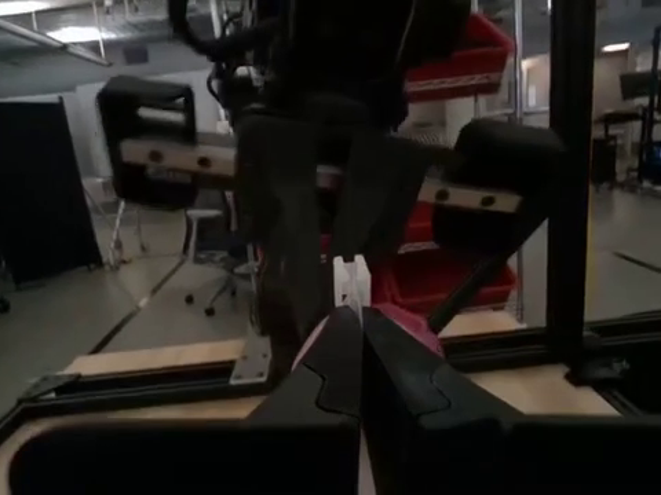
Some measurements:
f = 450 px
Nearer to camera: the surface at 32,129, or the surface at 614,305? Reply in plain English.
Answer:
Of the surface at 32,129 and the surface at 614,305, the camera is closer to the surface at 614,305.
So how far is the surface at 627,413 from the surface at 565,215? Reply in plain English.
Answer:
Measured in 3D, the distance from the surface at 627,413 to the surface at 565,215 is 0.8 feet.
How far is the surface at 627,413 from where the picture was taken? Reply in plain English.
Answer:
From where the picture was taken, the surface at 627,413 is about 1.6 feet away.
